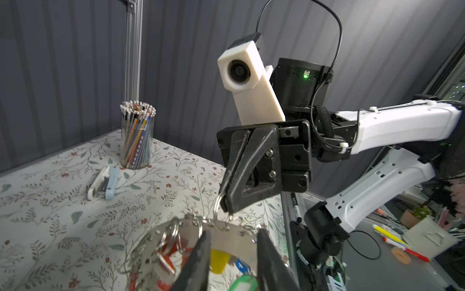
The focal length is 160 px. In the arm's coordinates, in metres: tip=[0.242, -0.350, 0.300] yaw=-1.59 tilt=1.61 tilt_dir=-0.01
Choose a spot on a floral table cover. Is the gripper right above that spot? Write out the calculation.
Floral table cover: at (68, 239)
Spot straight below the gripper: below the image
Gap right in the image ≈ -0.249 m
Gap up in the image ≈ 0.153 m
Image right, in the arm's axes = (cos(yaw), sin(yaw)) = (cos(-1.59), sin(-1.59)) = (-0.019, -1.000)
Image up, in the arm's axes = (-sin(yaw), cos(yaw)) = (1.000, -0.019)
Move = gap right × image right + gap up × image up = -0.249 × (-0.019, -1.000) + 0.153 × (1.000, -0.019) = (0.158, 0.246) m
Target = tip + move = (0.242, -0.350) + (0.158, 0.246) = (0.400, -0.104) m
Length of the move = √(0.158² + 0.246²) = 0.292 m
Lined up (within 0.02 m)? 0.292 ≥ 0.02, so no
